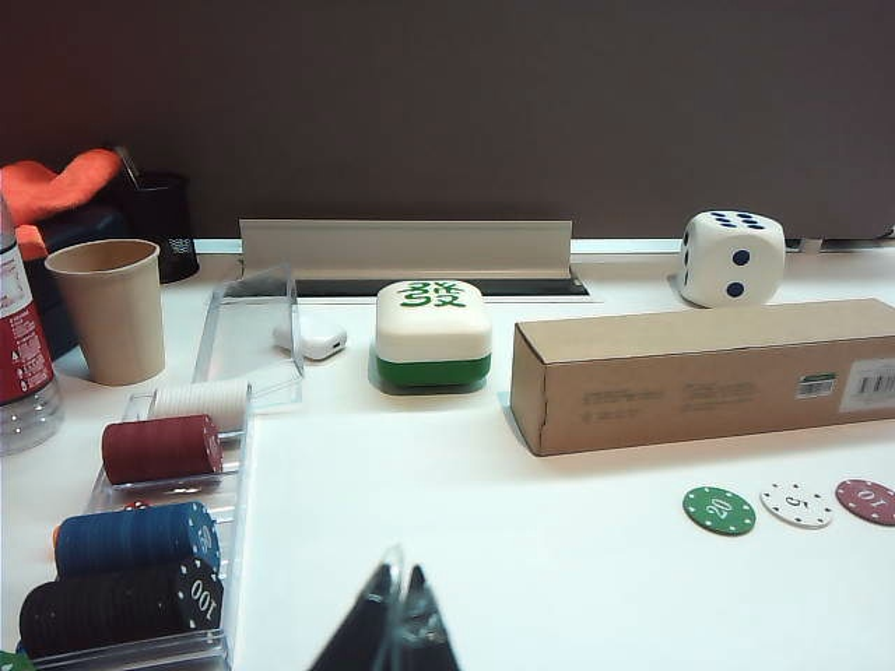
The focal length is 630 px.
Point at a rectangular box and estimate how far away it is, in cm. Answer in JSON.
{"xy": [706, 372], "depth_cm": 40.5}
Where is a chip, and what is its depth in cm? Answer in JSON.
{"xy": [719, 510], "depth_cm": 36.1}
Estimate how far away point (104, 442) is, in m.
0.349
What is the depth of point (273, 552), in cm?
32.8
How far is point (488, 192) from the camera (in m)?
0.724
